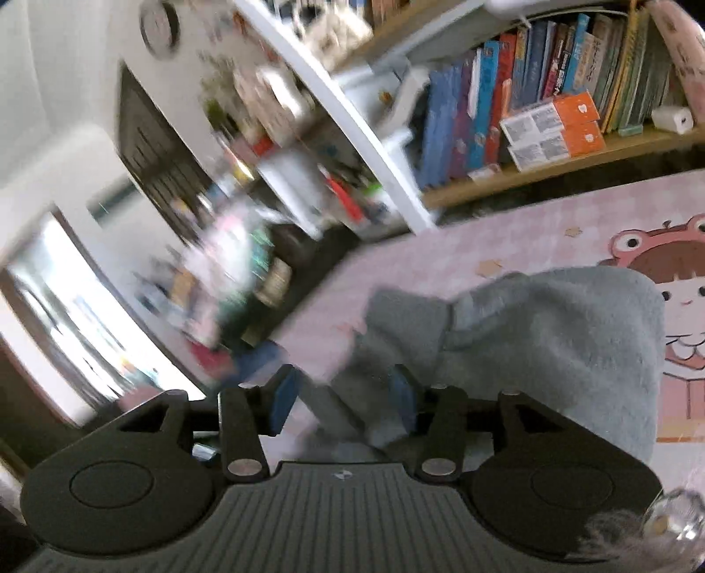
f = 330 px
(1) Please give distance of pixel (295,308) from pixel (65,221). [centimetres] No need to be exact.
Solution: 250 centimetres.
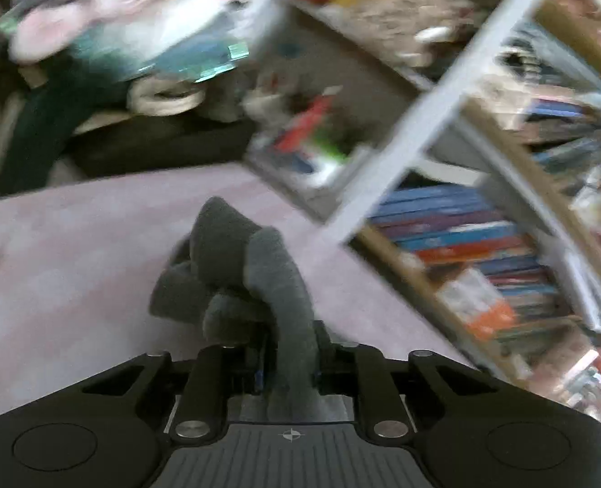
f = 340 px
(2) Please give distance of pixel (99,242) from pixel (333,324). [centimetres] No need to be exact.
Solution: 23 centimetres.
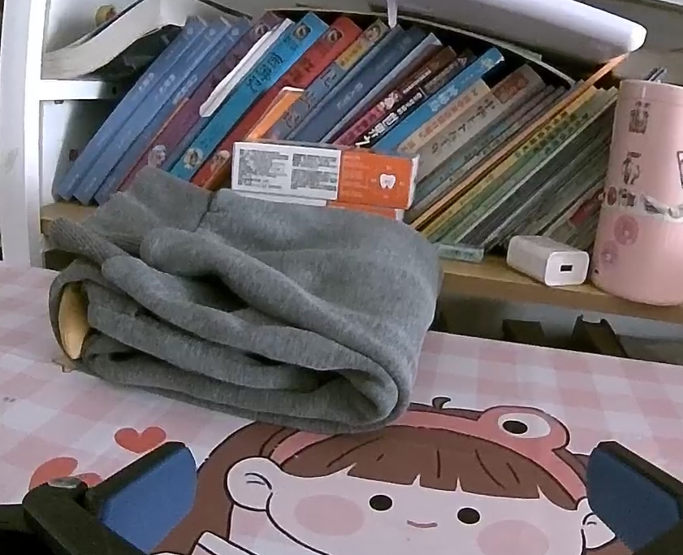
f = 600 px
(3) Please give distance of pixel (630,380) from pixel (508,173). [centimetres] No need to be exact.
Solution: 20 centimetres.
